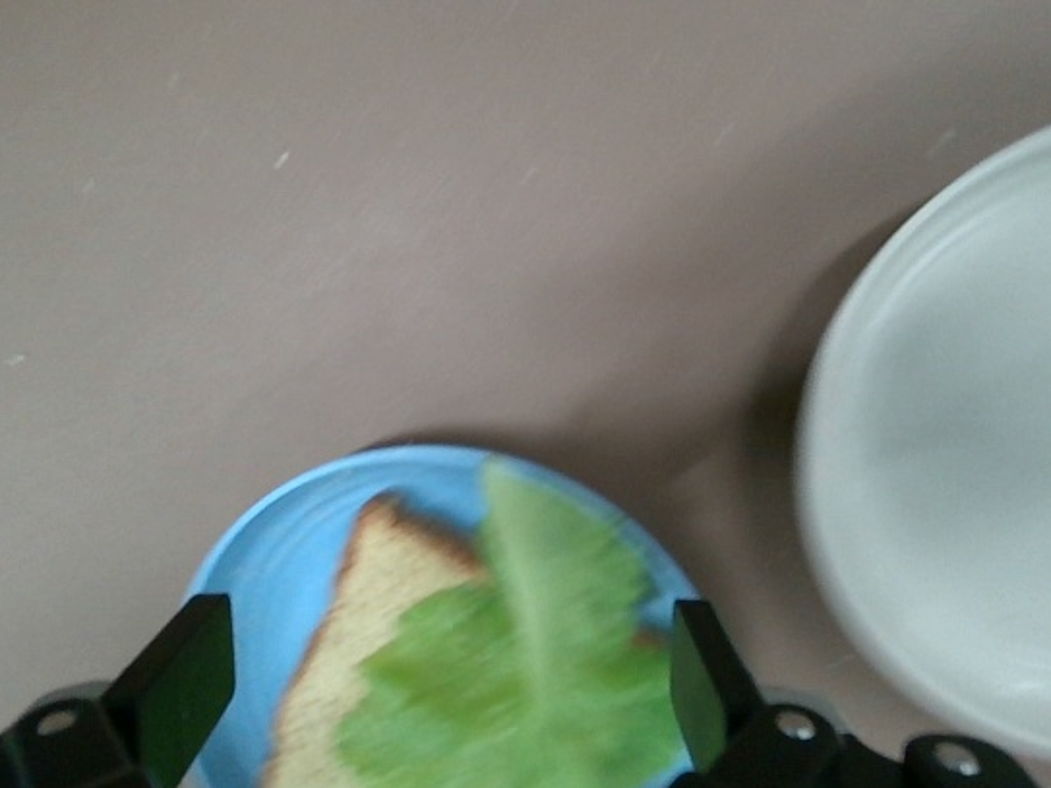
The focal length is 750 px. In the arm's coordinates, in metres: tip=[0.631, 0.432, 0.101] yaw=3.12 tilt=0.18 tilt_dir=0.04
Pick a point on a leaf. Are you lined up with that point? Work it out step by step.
Leaf: at (515, 690)
Spot straight below the gripper: (513, 507)
Offset right in the picture ≈ 0.001 m
Offset up in the picture ≈ -0.056 m
Picture right, in the arm's axes = (cos(yaw), sin(yaw)) = (cos(3.12), sin(3.12)) = (-1.000, 0.022)
Picture up, in the arm's axes = (-sin(yaw), cos(yaw)) = (-0.022, -1.000)
Move = offset right × picture right + offset up × picture up = 0.001 × (-1.000, 0.022) + (-0.056) × (-0.022, -1.000) = (0.000, 0.056) m
New position = tip + move = (0.631, 0.432) + (0.000, 0.056) = (0.631, 0.488) m
Length of the move = √(0.000² + 0.056²) = 0.056 m
Lined up (within 0.02 m)? 0.056 ≥ 0.02, so no
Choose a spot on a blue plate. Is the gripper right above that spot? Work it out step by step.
Blue plate: at (275, 562)
Spot straight below the gripper: (513, 507)
Offset right in the picture ≈ -0.092 m
Offset up in the picture ≈ -0.034 m
Picture right, in the arm's axes = (cos(yaw), sin(yaw)) = (cos(3.12), sin(3.12)) = (-1.000, 0.022)
Picture up, in the arm's axes = (-sin(yaw), cos(yaw)) = (-0.022, -1.000)
Move = offset right × picture right + offset up × picture up = -0.092 × (-1.000, 0.022) + (-0.034) × (-0.022, -1.000) = (0.093, 0.032) m
New position = tip + move = (0.631, 0.432) + (0.093, 0.032) = (0.724, 0.464) m
Length of the move = √(0.093² + 0.032²) = 0.098 m
Lined up (within 0.02 m)? 0.098 ≥ 0.02, so no
